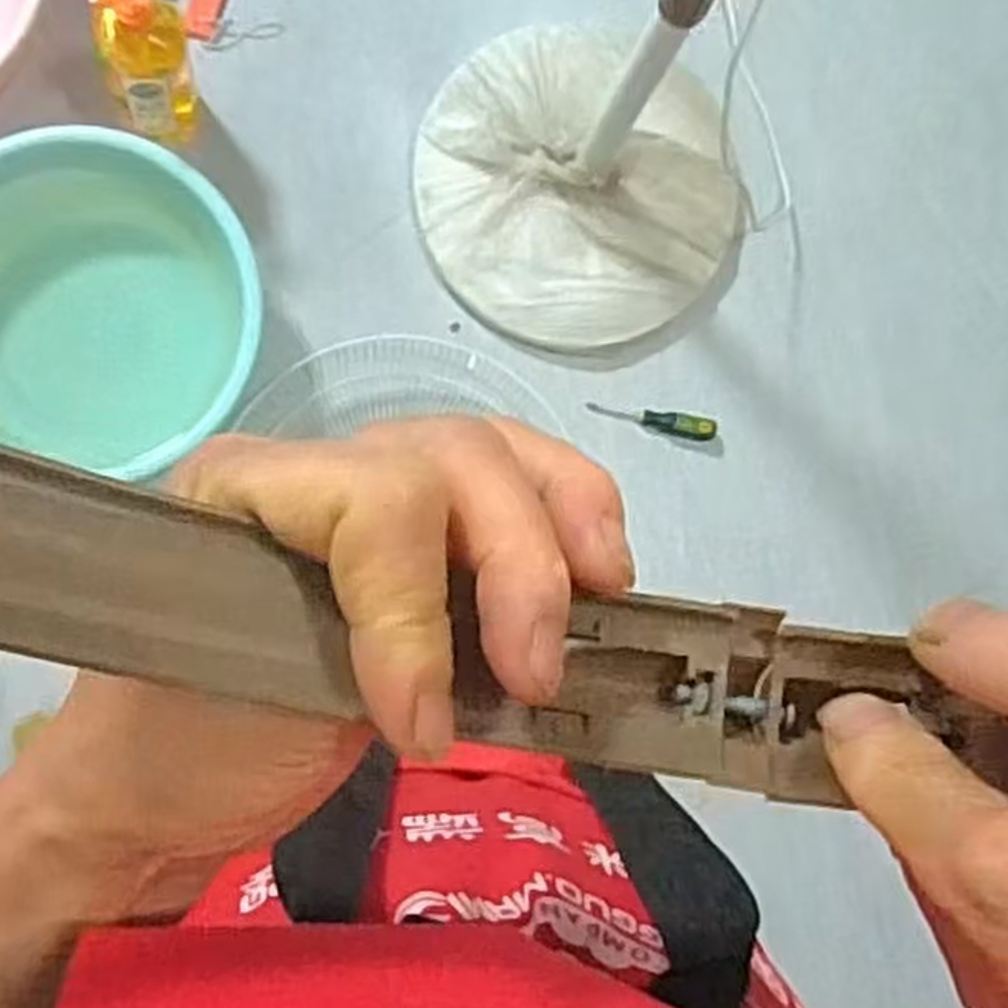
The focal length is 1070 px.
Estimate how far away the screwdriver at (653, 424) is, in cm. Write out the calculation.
Edges: (588, 408), (718, 434)
Actual size across the line of sight ≈ 16.5 cm
Apparent size = √((718 - 588)² + (434 - 408)²) = 133 px
Distance from the camera = focal length · actual size / apparent size = 1070 · 16.5 / 133 = 132.7 cm
